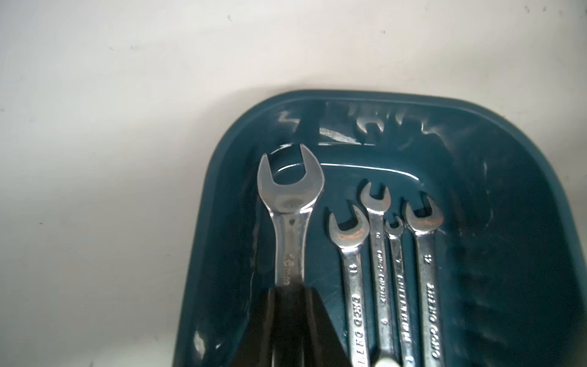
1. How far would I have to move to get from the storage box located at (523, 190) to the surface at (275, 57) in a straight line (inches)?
7.5
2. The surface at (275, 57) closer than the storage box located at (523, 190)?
No.
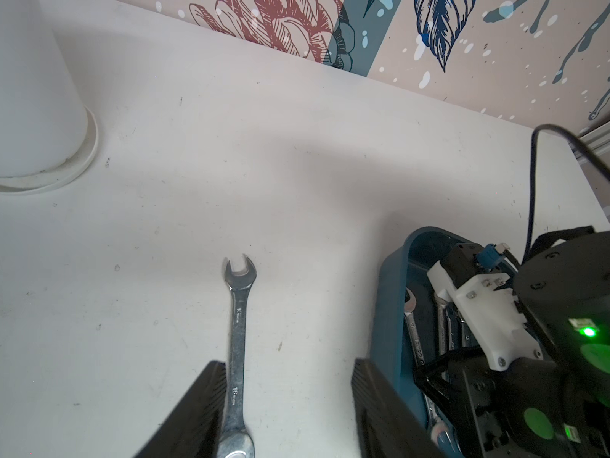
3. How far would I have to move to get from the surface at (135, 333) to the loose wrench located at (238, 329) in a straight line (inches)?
3.5
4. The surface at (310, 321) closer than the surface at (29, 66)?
No.
